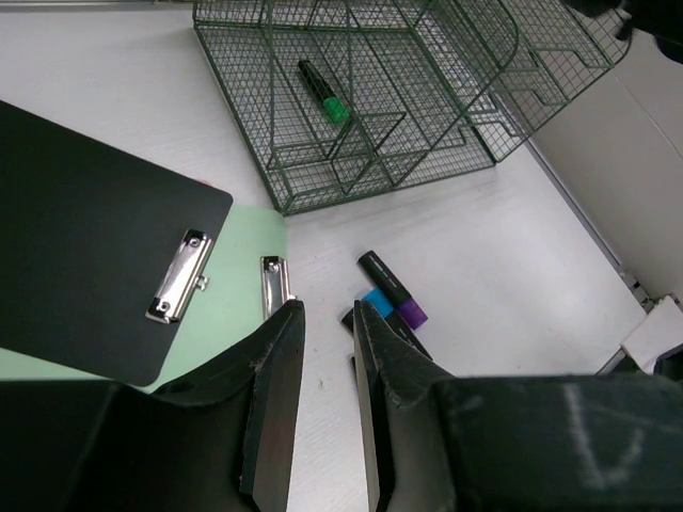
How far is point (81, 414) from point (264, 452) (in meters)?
0.05

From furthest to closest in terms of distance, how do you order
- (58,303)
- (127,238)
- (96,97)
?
1. (96,97)
2. (127,238)
3. (58,303)

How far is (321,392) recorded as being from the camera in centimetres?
41.7

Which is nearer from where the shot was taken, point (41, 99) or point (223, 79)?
point (41, 99)

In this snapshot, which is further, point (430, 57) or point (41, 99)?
point (430, 57)

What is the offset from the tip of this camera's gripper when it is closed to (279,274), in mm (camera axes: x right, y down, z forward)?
(-63, -3, 296)

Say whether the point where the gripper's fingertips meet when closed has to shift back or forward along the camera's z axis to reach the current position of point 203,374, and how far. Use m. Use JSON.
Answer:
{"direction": "back", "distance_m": 0.068}

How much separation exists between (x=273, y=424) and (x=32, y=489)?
6.4 centimetres

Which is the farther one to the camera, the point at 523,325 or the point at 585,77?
the point at 585,77

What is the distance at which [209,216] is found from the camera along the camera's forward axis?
44.5 centimetres

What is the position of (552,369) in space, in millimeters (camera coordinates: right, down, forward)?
(275, 142, 548)

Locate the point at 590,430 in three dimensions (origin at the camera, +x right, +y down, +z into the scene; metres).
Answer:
(0.019, 0.013, 0.032)

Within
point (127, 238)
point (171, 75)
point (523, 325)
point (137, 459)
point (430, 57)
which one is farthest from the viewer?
point (430, 57)

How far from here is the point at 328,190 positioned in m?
0.52

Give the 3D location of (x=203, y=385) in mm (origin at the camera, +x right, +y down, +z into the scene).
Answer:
(-25, 22, 74)

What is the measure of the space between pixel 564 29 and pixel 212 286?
690mm

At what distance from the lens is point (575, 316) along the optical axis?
61.0cm

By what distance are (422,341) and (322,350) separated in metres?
0.12

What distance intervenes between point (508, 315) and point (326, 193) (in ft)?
0.96

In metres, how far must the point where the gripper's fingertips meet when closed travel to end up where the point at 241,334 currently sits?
0.28

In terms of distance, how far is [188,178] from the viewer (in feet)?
1.49

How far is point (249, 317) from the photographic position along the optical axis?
1.370 feet

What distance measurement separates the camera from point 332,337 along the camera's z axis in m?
0.45

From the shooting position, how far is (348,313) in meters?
0.45

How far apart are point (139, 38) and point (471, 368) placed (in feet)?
1.87

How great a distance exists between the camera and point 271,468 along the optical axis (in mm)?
88

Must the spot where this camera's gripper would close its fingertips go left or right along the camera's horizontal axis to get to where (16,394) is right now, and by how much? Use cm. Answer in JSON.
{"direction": "left", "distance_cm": 2.1}
